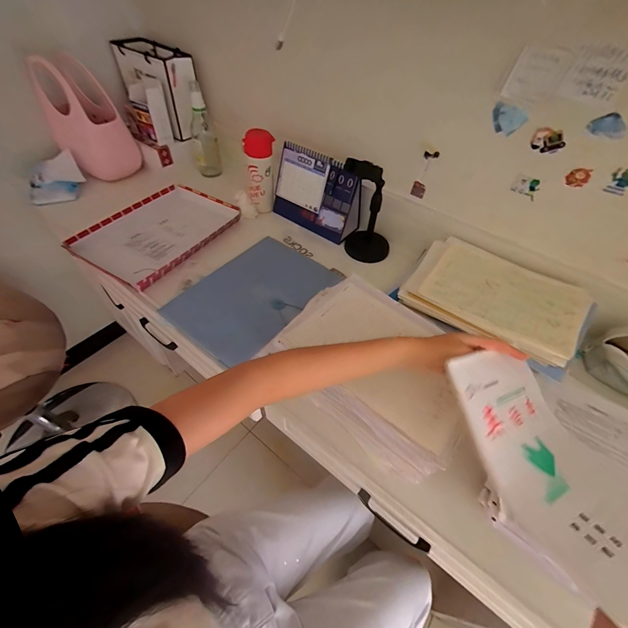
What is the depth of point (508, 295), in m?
0.556
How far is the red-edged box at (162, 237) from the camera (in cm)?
75.0
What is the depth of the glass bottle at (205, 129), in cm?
86.9
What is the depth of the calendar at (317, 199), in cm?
77.3
